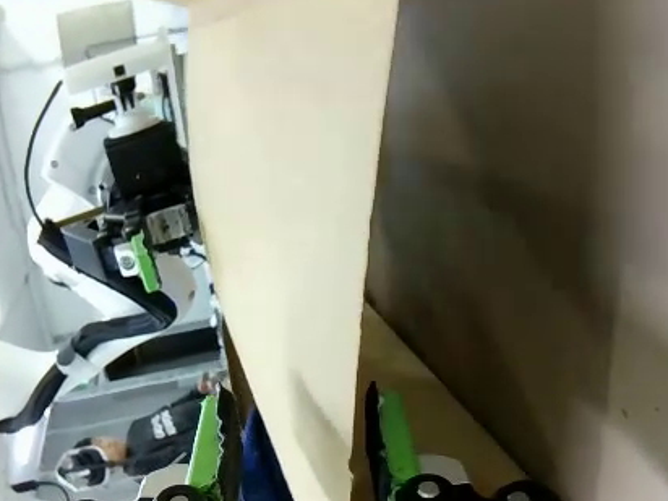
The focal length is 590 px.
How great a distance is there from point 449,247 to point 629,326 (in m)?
0.11

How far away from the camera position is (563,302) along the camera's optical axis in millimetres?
177

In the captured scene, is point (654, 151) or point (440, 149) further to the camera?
point (440, 149)

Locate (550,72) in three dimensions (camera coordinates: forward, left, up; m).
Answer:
(0.159, -0.064, 0.052)

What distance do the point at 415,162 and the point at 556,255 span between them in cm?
10.3

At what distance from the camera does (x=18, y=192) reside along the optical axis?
501.8 cm

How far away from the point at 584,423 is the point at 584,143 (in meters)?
0.09

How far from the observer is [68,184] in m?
0.42

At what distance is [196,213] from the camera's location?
0.37 meters

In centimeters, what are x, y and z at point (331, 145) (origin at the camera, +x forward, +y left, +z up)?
(13.8, 0.0, 2.5)

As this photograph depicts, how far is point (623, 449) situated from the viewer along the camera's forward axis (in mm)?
156

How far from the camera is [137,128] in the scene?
40.4cm

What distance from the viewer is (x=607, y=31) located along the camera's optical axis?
13.1cm

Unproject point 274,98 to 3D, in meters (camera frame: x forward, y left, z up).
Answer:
(0.174, 0.017, 0.046)

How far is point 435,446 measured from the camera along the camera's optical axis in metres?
0.23

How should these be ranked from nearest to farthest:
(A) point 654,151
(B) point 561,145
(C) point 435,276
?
1. (A) point 654,151
2. (B) point 561,145
3. (C) point 435,276

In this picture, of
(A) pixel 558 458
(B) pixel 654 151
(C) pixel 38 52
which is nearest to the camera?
(B) pixel 654 151

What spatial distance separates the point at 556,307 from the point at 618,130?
0.07m

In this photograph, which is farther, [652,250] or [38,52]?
[38,52]

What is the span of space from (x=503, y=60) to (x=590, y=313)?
8.4 centimetres

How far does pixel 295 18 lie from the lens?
0.500 ft

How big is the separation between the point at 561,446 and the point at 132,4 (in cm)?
584.2

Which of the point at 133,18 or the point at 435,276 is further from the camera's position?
the point at 133,18
